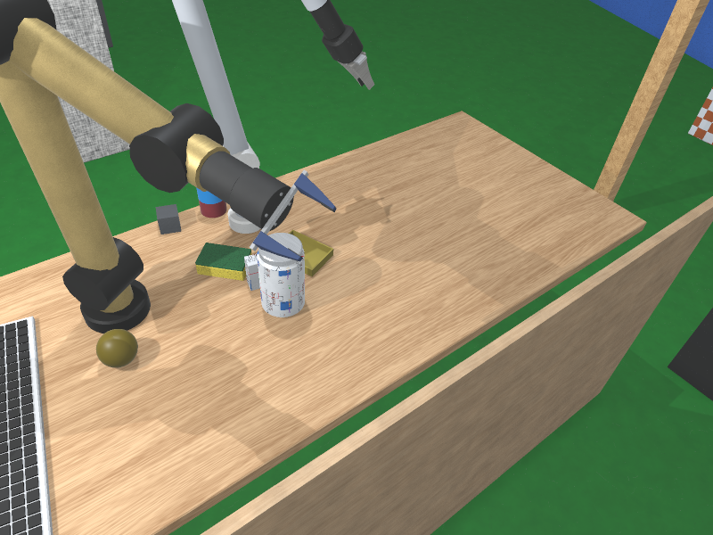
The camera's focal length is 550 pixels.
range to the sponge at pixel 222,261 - 44 inches.
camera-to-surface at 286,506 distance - 27 inches.
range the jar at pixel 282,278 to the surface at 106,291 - 12 inches.
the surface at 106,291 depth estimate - 37 inches.
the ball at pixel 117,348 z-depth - 36 inches.
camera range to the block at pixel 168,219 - 47 inches.
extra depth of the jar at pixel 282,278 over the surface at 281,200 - 10 inches.
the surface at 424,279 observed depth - 46 inches.
